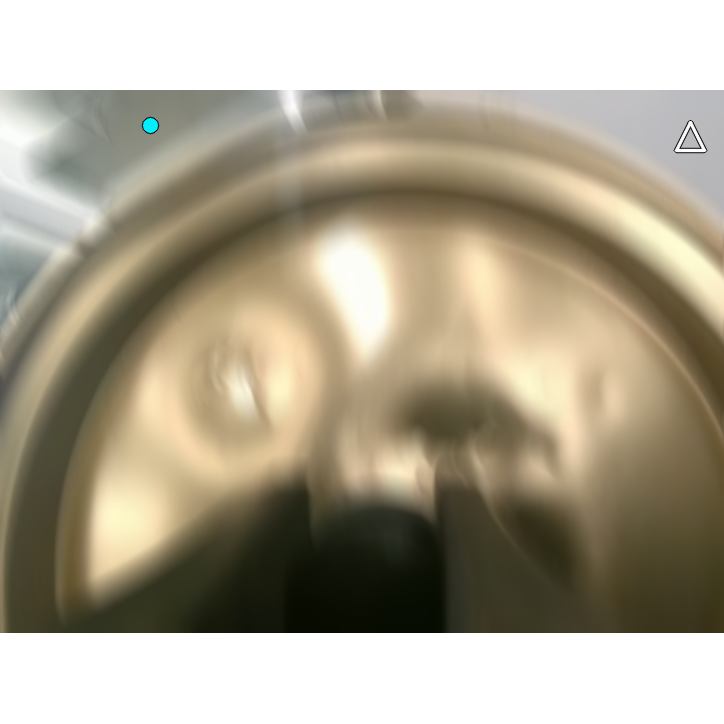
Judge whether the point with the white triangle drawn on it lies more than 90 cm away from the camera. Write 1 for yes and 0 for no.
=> 0
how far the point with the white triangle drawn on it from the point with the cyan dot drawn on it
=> My estimate is 63.0 cm.
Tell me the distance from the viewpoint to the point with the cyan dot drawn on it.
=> It's about 83.7 cm away.
